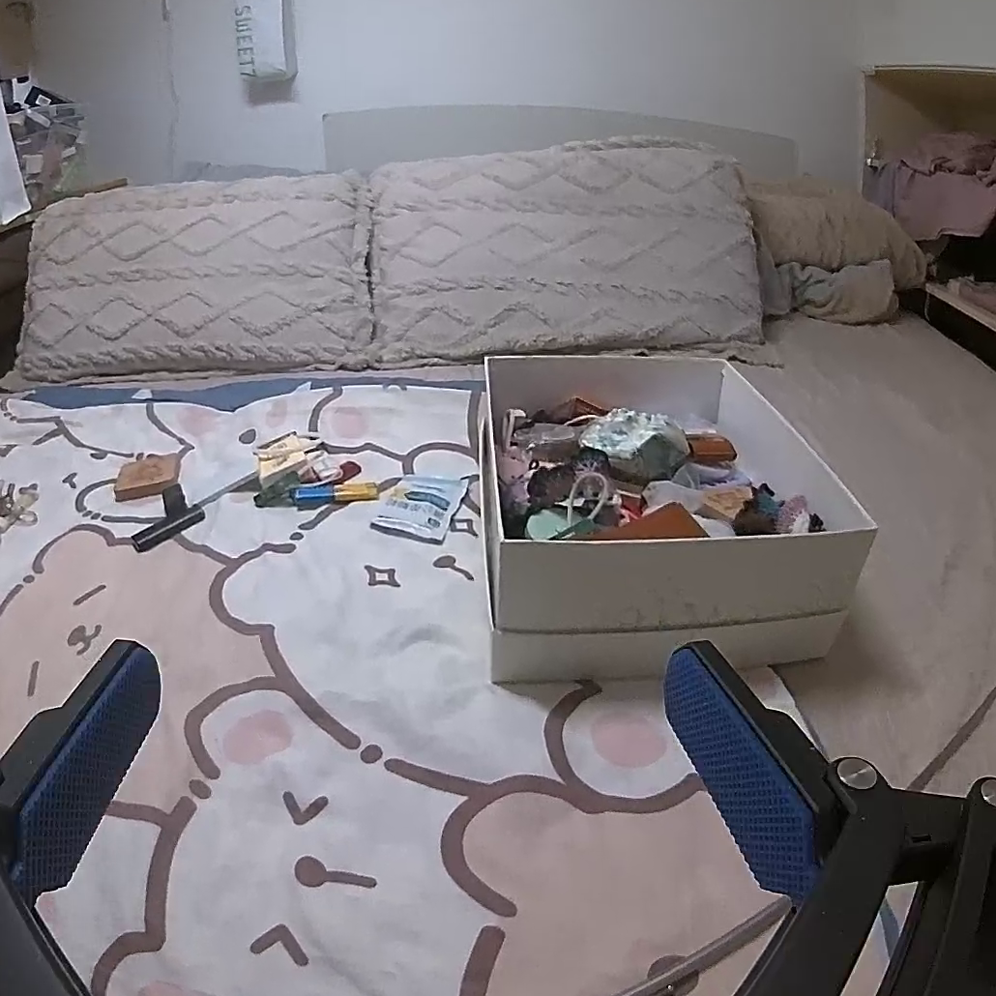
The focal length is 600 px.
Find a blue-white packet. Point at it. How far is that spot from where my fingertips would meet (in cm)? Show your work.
Where the fingertips would meet: at (420, 640), depth ≈ 12.9 cm
Blue-white packet: at (423, 506), depth ≈ 54.9 cm
Forward = object depth − fingertip depth = 54.9 − 12.9 = 42.0 cm
Right of the fingertips ≈ 0.5 cm
Down from the fingertips ≈ -0.8 cm
Straight-line distance = √(forward² + right² + down²) = √(42.0² + 0.5² + (-0.8)²) = 42.0 cm
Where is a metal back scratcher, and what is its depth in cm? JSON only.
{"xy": [846, 834], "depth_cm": 5.1}
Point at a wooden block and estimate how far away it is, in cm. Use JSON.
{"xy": [147, 477], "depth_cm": 62.7}
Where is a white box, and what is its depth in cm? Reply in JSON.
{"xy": [662, 578], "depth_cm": 33.0}
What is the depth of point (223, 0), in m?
1.057
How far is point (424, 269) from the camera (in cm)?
92.8
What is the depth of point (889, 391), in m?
0.718
